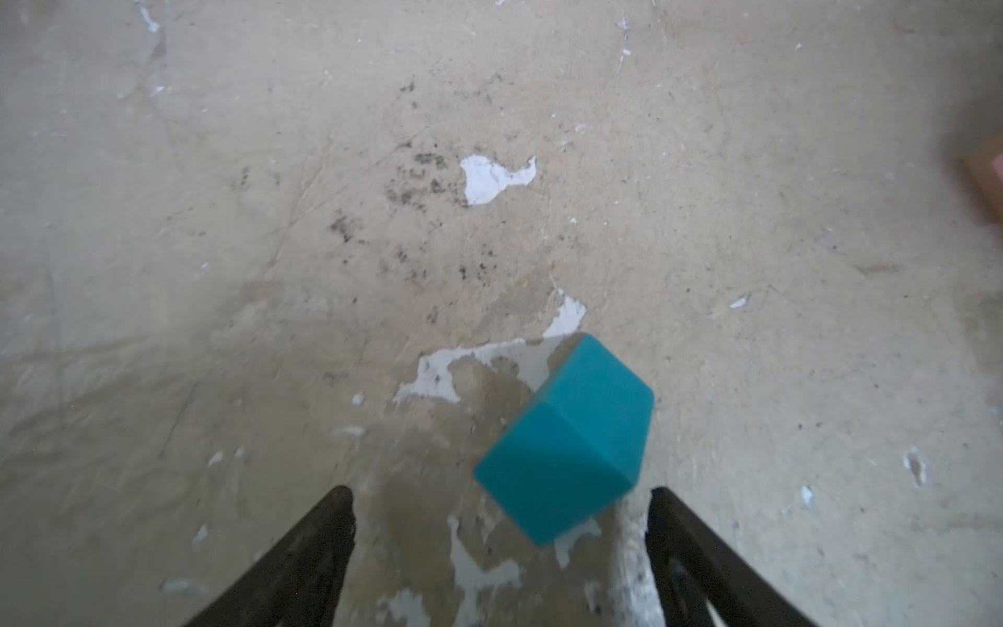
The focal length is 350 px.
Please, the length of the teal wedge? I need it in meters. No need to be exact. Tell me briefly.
I'd put the teal wedge at 0.06 m.
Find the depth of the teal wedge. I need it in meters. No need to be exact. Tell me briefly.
0.09 m or so.
